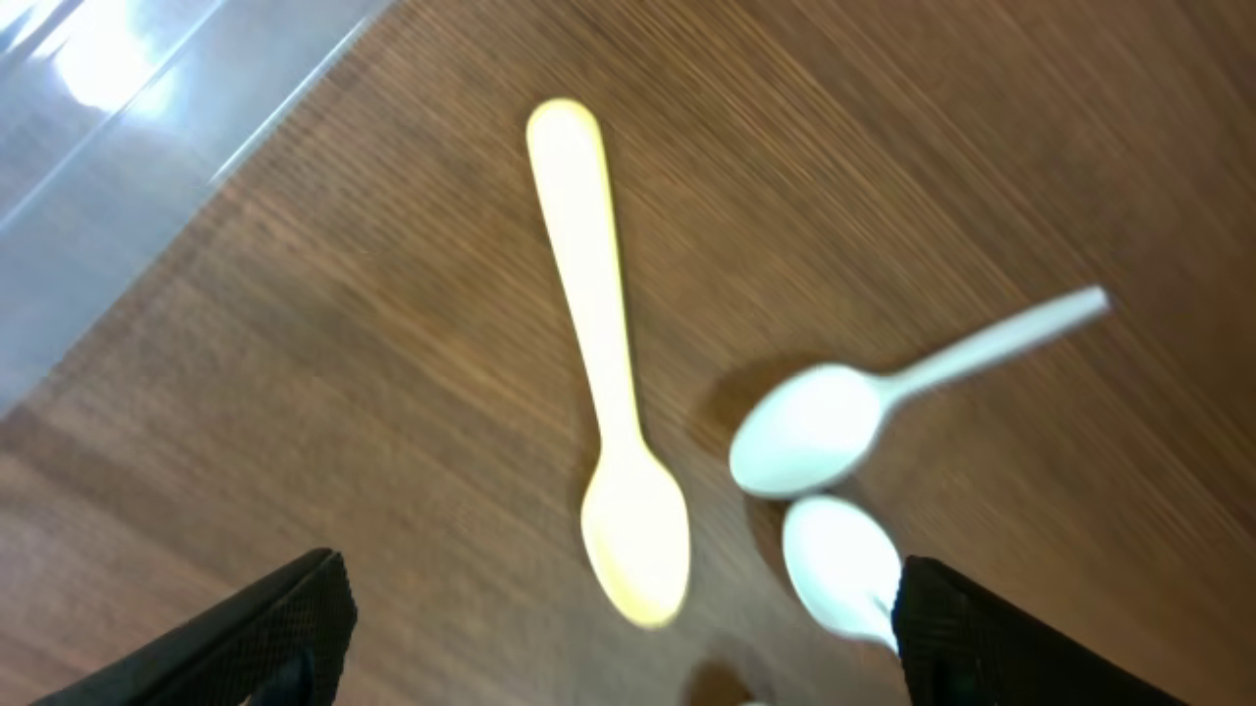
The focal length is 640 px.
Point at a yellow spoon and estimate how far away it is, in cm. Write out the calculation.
Location: (634, 520)
Endpoints: (575, 102), (649, 626)
Span in the image = sqrt((649 - 575)^2 + (626 - 102)^2) = 529 px
Physical span ≈ 16.1 cm
Distance from the camera = focal length * physical span / span in the image = 640 * 16.1 / 529 = 19.5 cm
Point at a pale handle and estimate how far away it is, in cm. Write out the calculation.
Location: (564, 136)
Endpoints: (557, 99), (614, 441)
Span in the image = sqrt((614 - 557)^2 + (441 - 99)^2) = 347 px
Physical span ≈ 10.4 cm
Distance from the camera = focal length * physical span / span in the image = 640 * 10.4 / 347 = 19.2 cm
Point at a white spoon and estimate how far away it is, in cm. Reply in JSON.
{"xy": [844, 565], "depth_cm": 21.1}
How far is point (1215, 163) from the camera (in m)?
0.248
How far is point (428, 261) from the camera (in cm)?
18.5
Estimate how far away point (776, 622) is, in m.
0.219
